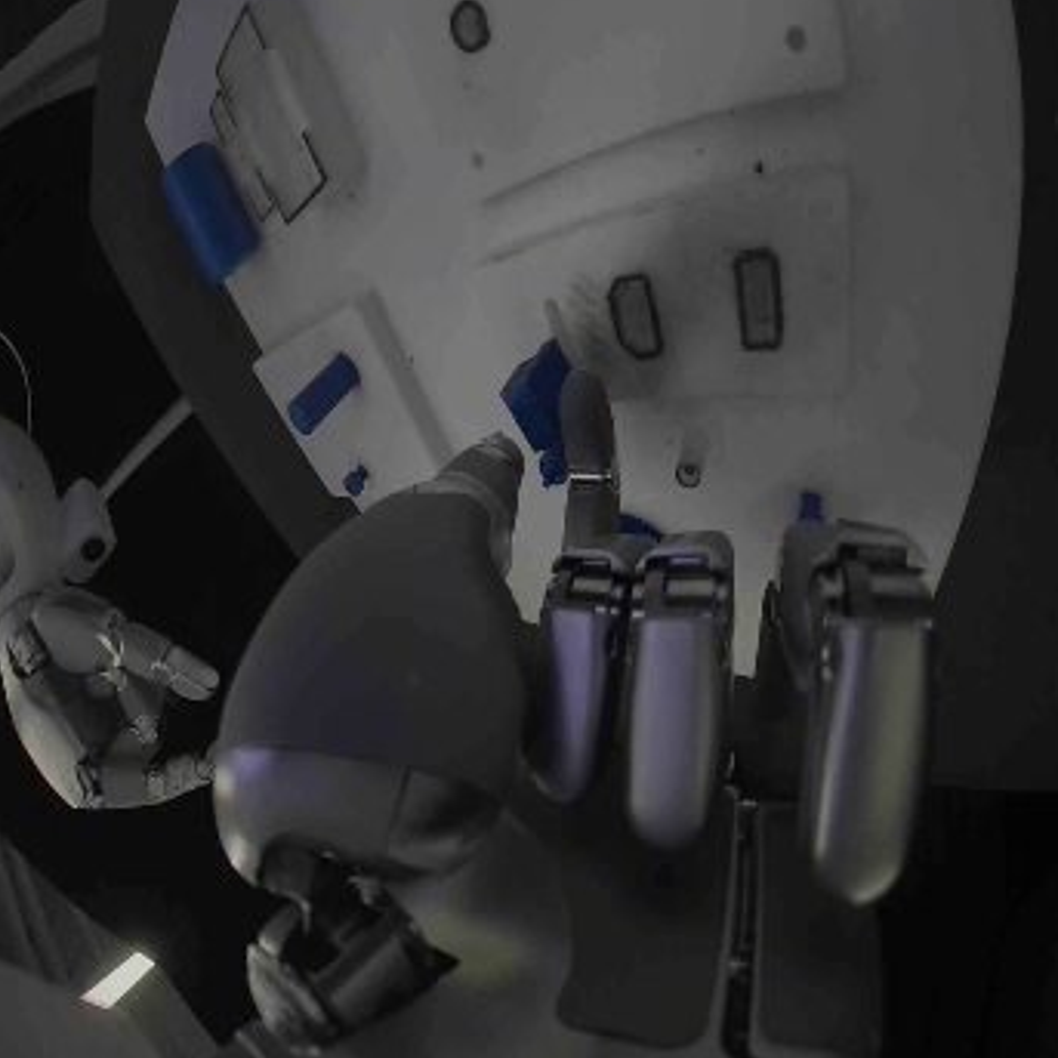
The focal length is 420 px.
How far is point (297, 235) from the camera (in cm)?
18.1
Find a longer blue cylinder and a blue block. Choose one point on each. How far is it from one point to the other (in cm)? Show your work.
Longer blue cylinder: at (340, 377), depth ~ 19.4 cm
Blue block: at (202, 198), depth ~ 16.1 cm
Difference in the image plane ~ 10.8 cm
Depth difference = 19.4 - 16.1 = 3.3 cm
Total distance = sqrt(difference in the image plane**2 + depth difference**2) = sqrt(10.8**2 + 3.3**2) = 11.3 cm
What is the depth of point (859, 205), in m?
0.08
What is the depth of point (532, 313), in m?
0.14
